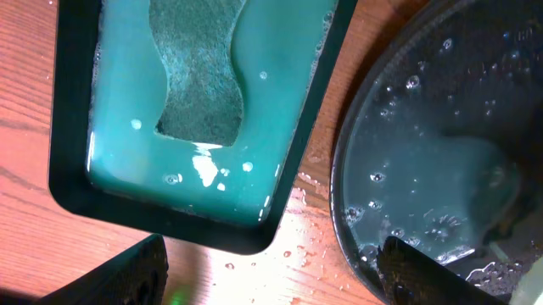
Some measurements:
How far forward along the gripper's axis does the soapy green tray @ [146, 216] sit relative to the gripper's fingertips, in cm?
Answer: 13.2 cm in the pointing direction.
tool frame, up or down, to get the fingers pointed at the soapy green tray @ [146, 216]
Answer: You'd move down.
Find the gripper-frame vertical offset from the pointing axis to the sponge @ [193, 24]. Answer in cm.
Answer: The gripper should go 6.8 cm up.
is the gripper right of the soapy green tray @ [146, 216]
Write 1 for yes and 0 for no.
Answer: 1
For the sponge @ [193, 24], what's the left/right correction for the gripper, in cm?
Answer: Should be 6.4 cm left.
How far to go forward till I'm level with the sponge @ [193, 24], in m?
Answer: Close to 0.168 m.
